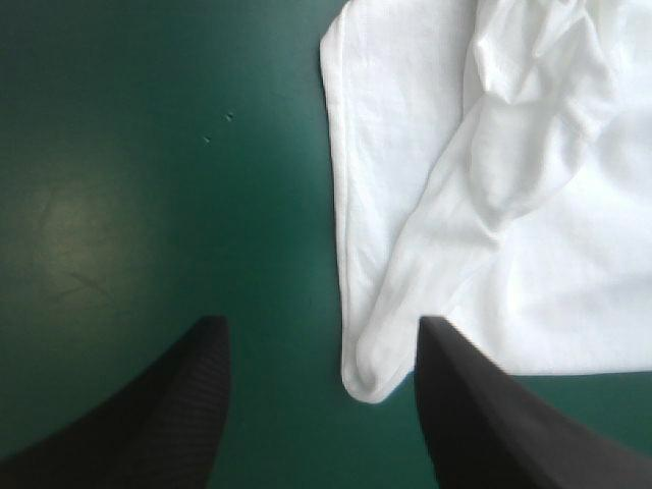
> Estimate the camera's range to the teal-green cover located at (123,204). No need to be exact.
22 centimeters.
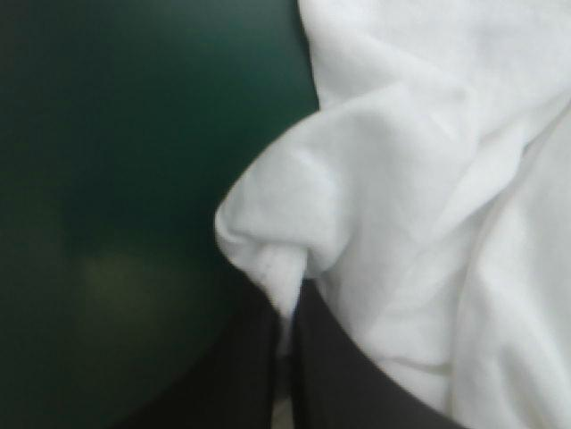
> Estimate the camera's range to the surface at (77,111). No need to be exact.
10 centimeters.
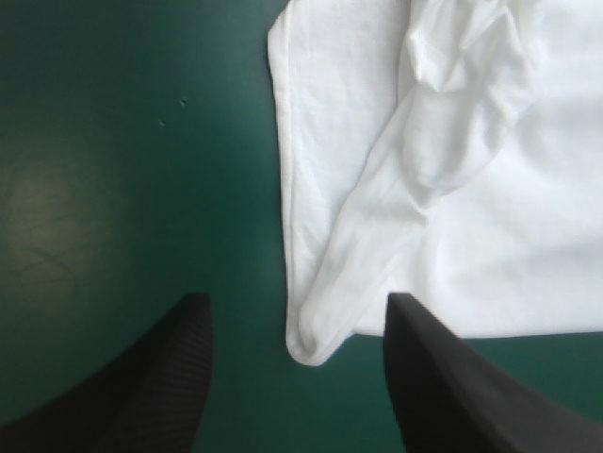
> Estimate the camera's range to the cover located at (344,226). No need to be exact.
22 centimeters.
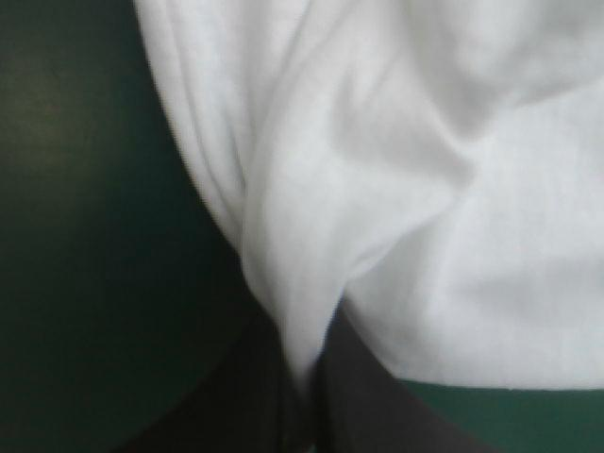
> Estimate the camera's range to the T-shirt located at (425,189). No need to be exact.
10 centimeters.
